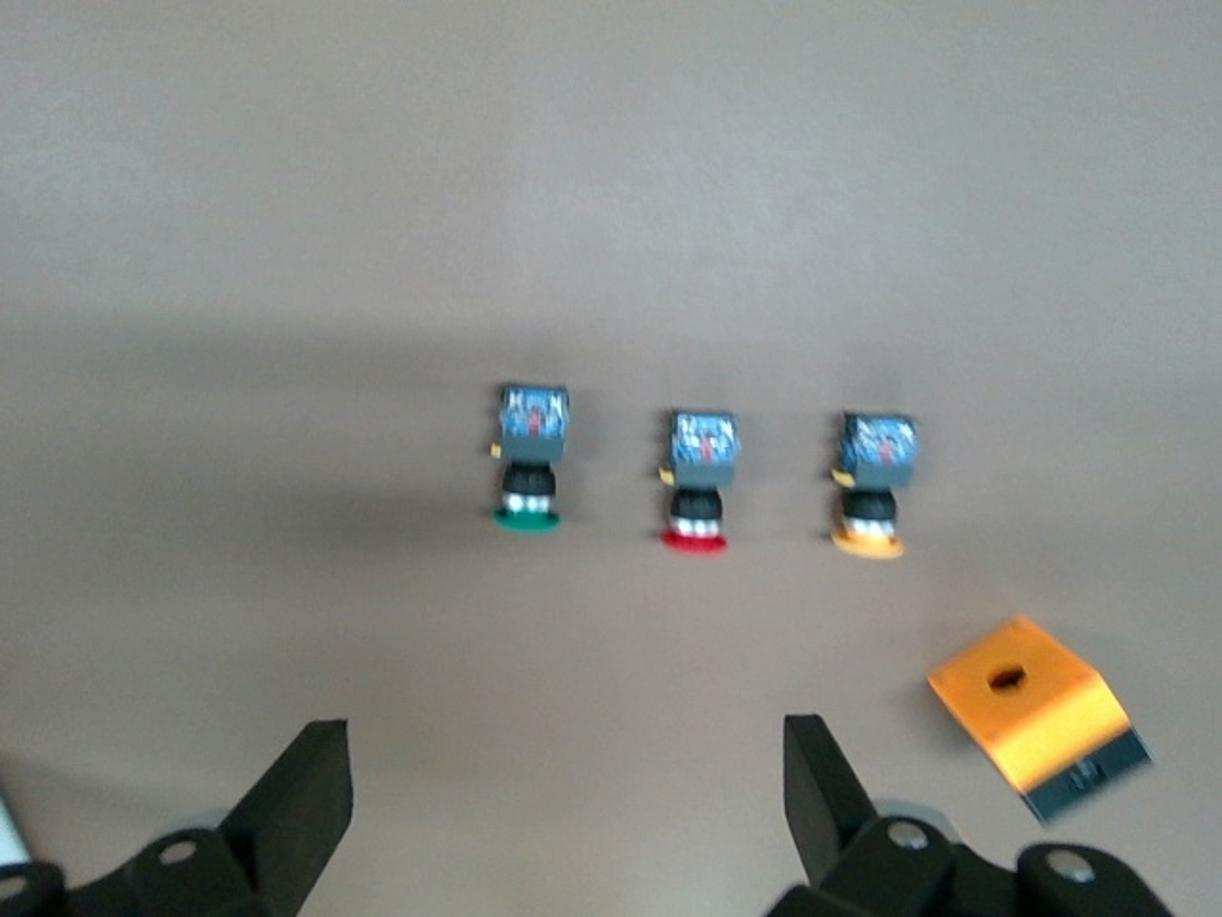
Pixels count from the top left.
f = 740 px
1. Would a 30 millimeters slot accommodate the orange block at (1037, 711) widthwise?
No.
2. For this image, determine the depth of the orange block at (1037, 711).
393 millimeters.
